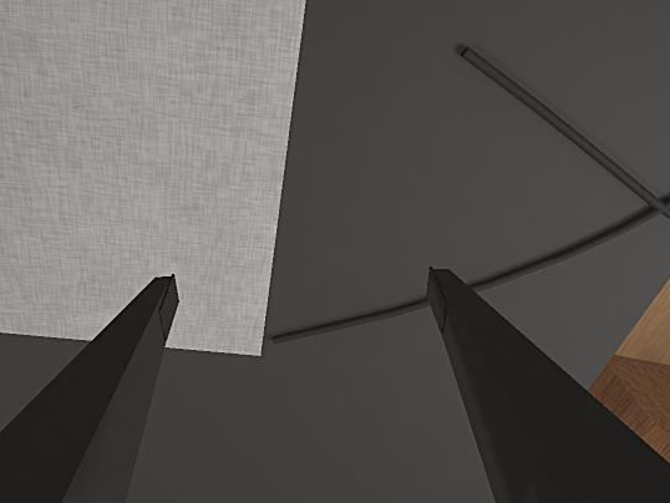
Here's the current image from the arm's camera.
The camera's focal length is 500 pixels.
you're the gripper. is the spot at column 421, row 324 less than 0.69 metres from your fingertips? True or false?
true
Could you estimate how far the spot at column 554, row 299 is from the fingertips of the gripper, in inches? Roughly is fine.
14 inches
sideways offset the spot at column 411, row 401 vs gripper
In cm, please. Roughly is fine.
right 11 centimetres
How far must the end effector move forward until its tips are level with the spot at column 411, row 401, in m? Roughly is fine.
0.21 metres
